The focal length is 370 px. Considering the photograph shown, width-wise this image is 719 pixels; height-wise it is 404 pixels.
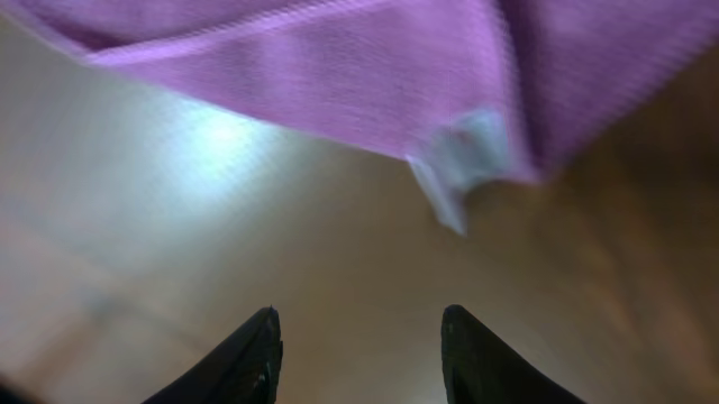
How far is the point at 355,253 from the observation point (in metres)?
0.15

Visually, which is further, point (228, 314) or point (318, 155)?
point (228, 314)

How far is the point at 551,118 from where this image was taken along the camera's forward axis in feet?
0.38

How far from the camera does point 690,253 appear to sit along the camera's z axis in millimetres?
126

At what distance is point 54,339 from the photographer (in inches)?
9.23

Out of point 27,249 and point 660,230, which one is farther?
point 27,249

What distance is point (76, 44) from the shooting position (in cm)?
13.3

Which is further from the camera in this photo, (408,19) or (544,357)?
(544,357)

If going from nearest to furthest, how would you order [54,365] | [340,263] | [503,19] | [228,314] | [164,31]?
[503,19], [164,31], [340,263], [228,314], [54,365]

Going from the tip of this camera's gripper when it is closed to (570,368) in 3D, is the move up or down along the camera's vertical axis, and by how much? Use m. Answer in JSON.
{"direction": "down", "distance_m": 0.040}

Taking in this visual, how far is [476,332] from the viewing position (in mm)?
75

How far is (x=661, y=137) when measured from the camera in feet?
0.37

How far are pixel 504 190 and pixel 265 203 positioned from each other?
9.4 centimetres

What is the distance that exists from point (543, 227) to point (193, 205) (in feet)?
0.47

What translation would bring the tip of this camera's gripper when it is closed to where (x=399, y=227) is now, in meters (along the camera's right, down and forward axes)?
(0.017, -0.024, 0.050)

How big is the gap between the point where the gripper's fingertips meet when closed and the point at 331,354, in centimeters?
10.3

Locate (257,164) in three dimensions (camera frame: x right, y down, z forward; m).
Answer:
(-0.039, -0.014, 0.145)

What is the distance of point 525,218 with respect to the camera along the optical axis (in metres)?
0.13

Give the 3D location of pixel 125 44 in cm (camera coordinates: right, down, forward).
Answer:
(-8.4, -5.7, 13.1)

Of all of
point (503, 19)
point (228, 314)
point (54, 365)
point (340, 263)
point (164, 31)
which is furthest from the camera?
point (54, 365)

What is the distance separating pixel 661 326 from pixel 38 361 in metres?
0.36

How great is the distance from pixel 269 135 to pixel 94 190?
96 mm

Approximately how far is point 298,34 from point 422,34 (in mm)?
40

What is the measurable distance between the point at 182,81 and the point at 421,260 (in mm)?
115

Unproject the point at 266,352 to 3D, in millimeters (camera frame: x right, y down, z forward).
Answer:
(-20, 34, 82)

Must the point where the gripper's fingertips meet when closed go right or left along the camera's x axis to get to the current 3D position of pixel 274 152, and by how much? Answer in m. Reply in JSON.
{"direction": "left", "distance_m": 0.031}

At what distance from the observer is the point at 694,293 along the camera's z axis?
133 mm
